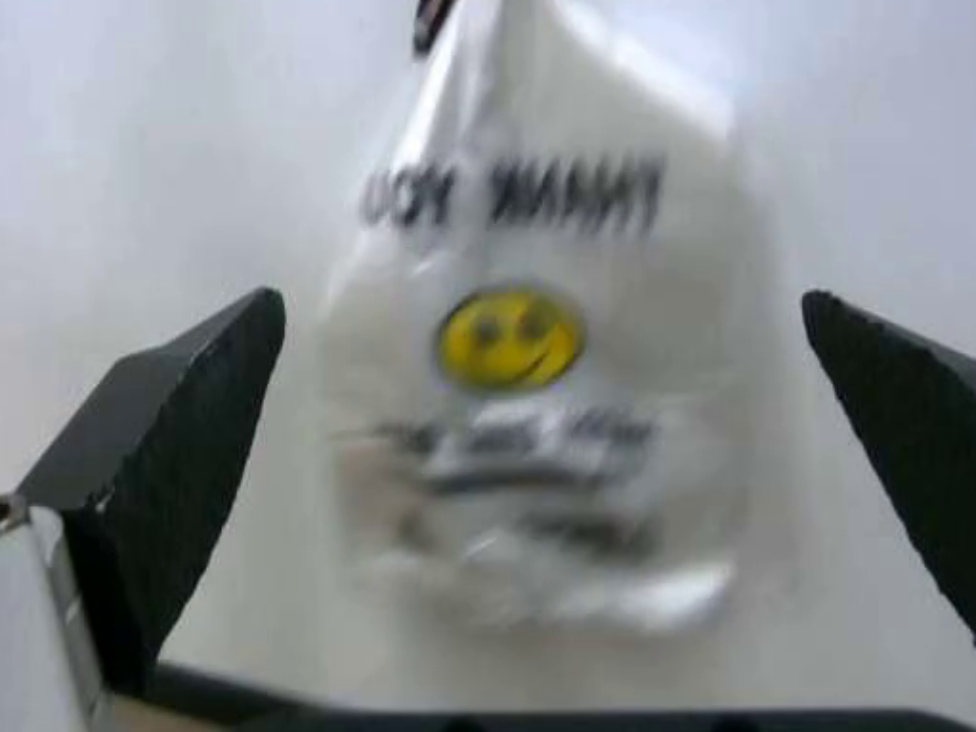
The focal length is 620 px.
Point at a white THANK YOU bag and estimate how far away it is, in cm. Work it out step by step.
Position in the image: (520, 350)
Edge pixels: (352, 244), (738, 244)
Size in pixels = 738 - 352 = 386 px
Physical size ≈ 28.1 cm
Depth = focal length × physical size / size in pixels = 620 × 28.1 / 386 = 45.1 cm
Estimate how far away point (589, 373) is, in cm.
47.3
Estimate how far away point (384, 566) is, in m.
0.523
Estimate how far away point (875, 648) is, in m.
0.448
